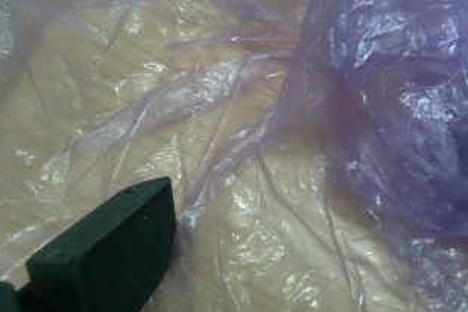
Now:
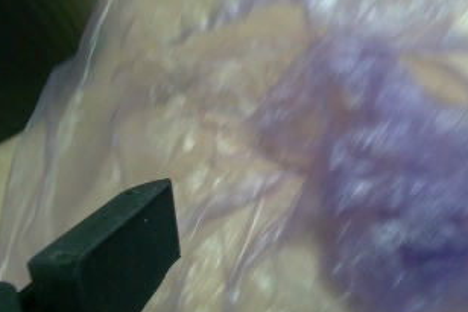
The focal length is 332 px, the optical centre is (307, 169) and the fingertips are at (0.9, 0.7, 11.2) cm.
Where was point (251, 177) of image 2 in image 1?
[220, 67]
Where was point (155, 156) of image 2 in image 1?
[89, 40]
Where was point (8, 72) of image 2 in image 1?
out of view
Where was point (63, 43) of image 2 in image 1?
out of view
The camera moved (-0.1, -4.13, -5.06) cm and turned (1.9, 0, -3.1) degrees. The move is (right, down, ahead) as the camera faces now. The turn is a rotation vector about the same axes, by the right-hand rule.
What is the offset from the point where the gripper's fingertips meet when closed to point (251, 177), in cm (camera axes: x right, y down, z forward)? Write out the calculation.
Match in image 1: (220, 67)
Lens distortion: small
With the camera's turn undone = (220, 67) rotated by (-1.9, 0, 3.1) degrees = (226, 74)
Disparity in y = 74 − 177 = -103 px
Pixels from centre = 74 − 169 = -95 px
Depth = (focal length × move down − pixels from centre × move ahead) ÷ disparity = (332 × (-4.13) − (-95) × (-5.06)) ÷ (-103) = (-1371.16 − 480.7) ÷ (-103) = -1851.86 ÷ (-103) = 18.0 cm
Right of the camera = (x − centre x) × depth ÷ focal length = (251 − 307) × 18.0 ÷ 332 = -3.0 cm
Down from the camera = (y − centre y) × depth ÷ focal length = (177 − 169) × 18.0 ÷ 332 = 0.4 cm
From the fingertips = (right, down, depth) − fingertips = (-3.0, 0.4, 18.0) − (0.9, 0.7, 11.2) = (-3.9, -0.3, 6.8) cm
Between the fingers? no
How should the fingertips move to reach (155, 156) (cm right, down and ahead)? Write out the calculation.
Match in image 1: (89, 40)
Lens distortion: small
With the camera's turn undone = (89, 40) rotated by (-1.9, 0, 3.1) degrees = (99, 41)
Disparity in y = 41 − 156 = -115 px
Pixels from centre = 41 − 169 = -128 px
Depth = (focal length × move down − pixels from centre × move ahead) ÷ disparity = (332 × (-4.13) − (-128) × (-5.06)) ÷ (-115) = (-1371.16 − 647.68) ÷ (-115) = -2018.84 ÷ (-115) = 17.6 cm
Right of the camera = (x − centre x) × depth ÷ focal length = (155 − 307) × 17.6 ÷ 332 = -8.1 cm
Down from the camera = (y − centre y) × depth ÷ focal length = (156 − 169) × 17.6 ÷ 332 = -0.7 cm
From the fingertips = (right, down, depth) − fingertips = (-8.1, -0.7, 17.6) − (0.9, 0.7, 11.2) = (-9.0, -1.4, 6.4) cm
Between the fingers? no
